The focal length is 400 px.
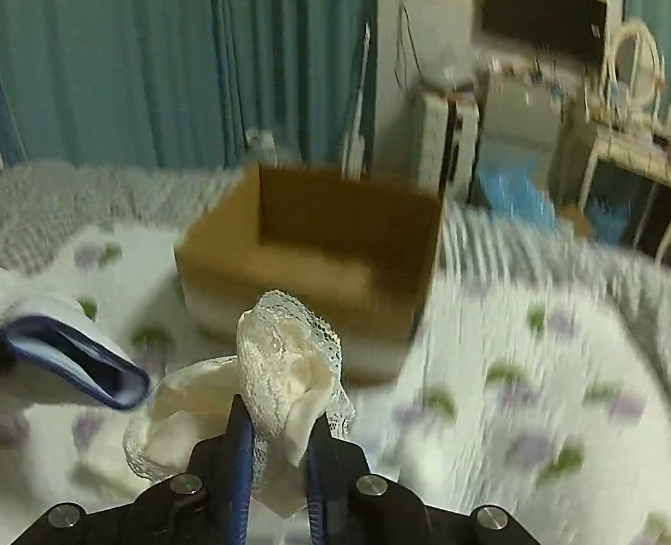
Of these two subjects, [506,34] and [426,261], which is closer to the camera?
[426,261]

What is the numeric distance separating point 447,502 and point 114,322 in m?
0.397

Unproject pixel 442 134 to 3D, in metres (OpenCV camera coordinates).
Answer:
(0.512, -0.644, 1.744)

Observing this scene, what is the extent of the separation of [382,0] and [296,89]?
0.749m

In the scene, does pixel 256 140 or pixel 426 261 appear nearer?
pixel 426 261

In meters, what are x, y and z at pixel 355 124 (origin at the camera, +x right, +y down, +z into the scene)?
(0.133, -0.839, 2.154)

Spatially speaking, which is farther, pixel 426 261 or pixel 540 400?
pixel 426 261

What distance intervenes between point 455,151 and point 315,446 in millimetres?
1889

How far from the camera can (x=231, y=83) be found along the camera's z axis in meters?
2.124

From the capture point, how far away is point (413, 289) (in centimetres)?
46.6

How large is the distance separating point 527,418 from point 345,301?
8.05 inches

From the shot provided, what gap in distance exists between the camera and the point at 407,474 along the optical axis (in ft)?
0.877

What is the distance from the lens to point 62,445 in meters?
0.276

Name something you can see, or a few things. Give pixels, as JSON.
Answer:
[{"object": "cream lace cloth", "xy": [291, 362]}]

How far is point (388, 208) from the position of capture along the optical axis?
451mm

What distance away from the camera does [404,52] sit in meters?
1.916

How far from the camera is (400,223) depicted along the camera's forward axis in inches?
17.99

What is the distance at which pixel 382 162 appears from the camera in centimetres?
229.3
